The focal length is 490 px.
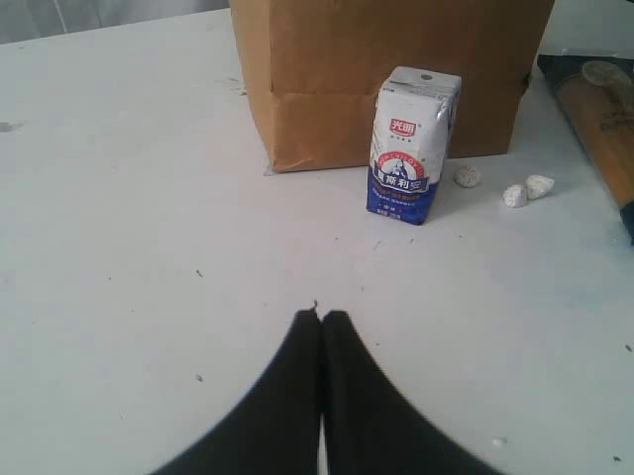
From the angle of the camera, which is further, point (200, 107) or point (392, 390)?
point (200, 107)

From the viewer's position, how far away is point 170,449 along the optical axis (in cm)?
23.7

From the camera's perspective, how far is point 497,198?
1.290 feet

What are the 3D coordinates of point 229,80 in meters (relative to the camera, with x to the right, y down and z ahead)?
(-0.095, -0.150, 0.543)

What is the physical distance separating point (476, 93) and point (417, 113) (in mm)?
108

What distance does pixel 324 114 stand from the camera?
0.373 metres

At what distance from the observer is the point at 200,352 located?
27.9 cm

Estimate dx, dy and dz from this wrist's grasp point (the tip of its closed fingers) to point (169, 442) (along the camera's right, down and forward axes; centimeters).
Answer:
(-7.2, 7.9, 12.0)

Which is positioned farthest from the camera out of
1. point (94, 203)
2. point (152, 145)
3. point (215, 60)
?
point (215, 60)

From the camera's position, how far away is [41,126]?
46.3 centimetres

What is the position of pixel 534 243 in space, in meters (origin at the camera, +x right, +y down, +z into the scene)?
(0.158, 0.020, 0.353)

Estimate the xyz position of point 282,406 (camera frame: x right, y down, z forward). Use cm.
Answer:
(-0.5, 3.0, 7.6)

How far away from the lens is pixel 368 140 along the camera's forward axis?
39.7 cm

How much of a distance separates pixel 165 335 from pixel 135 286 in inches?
1.89

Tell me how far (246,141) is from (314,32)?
0.150 m

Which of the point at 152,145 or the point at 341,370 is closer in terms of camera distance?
the point at 341,370

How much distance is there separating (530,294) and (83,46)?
574mm

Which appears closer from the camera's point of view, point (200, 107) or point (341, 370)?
point (341, 370)

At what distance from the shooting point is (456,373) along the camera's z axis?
10.65 inches

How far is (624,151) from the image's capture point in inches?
15.66

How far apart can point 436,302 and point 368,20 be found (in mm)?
191

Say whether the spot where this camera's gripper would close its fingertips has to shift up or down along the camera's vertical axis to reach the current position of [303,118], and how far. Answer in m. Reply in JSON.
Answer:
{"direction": "up", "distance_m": 0.107}

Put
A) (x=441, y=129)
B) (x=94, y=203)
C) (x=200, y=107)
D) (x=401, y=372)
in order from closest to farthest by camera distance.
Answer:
1. (x=401, y=372)
2. (x=441, y=129)
3. (x=94, y=203)
4. (x=200, y=107)

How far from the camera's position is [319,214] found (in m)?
0.375

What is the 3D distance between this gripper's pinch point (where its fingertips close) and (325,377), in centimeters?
3.0

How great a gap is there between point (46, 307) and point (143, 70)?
338mm

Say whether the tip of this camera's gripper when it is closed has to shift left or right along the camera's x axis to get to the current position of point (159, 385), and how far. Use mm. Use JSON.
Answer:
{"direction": "left", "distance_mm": 85}
